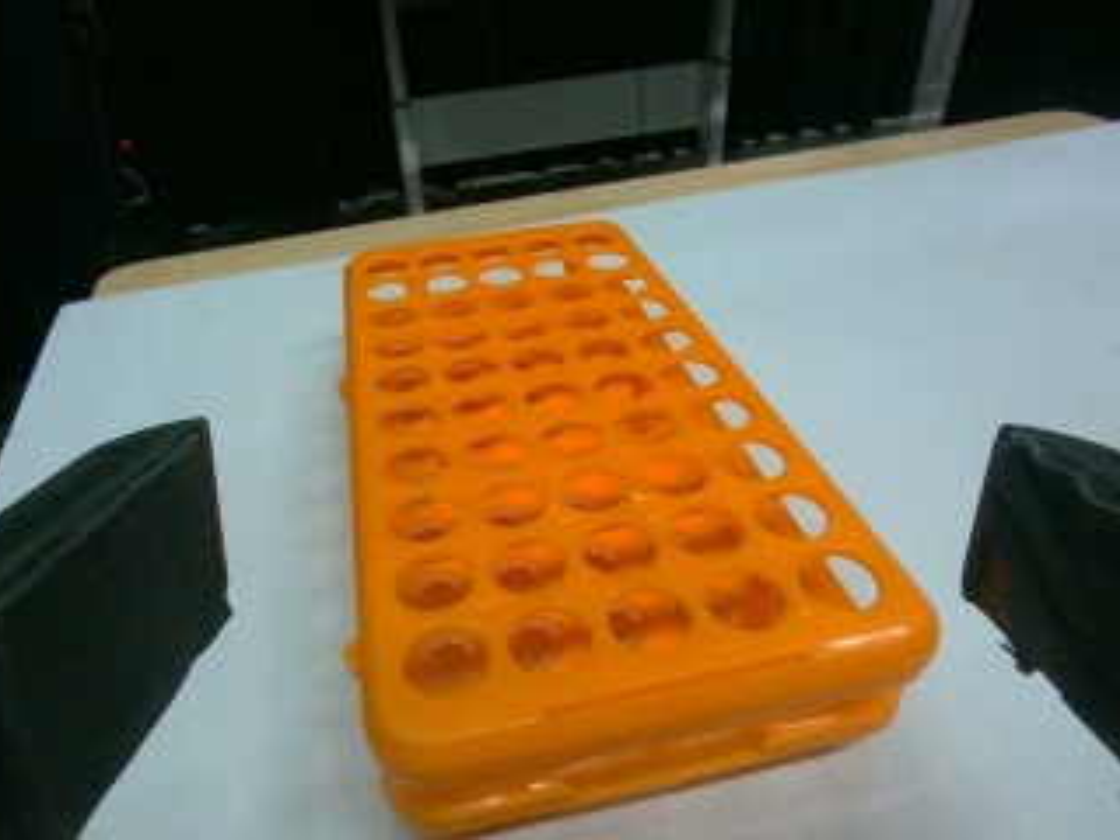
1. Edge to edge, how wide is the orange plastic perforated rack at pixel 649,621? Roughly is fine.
I'd estimate 5 in.
